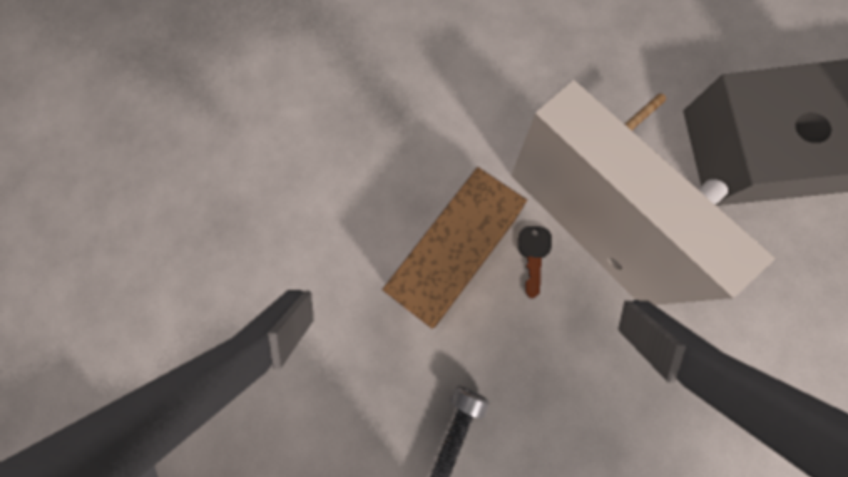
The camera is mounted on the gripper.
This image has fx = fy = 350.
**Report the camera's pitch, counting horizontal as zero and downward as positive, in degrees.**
75

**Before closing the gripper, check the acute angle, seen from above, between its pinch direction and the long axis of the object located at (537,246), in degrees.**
86

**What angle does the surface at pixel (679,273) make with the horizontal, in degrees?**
90

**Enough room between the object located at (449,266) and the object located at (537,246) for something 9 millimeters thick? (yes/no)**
No.

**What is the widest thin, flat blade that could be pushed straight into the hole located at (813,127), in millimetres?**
17

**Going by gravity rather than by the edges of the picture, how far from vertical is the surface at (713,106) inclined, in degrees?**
0

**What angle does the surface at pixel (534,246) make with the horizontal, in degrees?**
1

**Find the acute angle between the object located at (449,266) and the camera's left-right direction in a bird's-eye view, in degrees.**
52

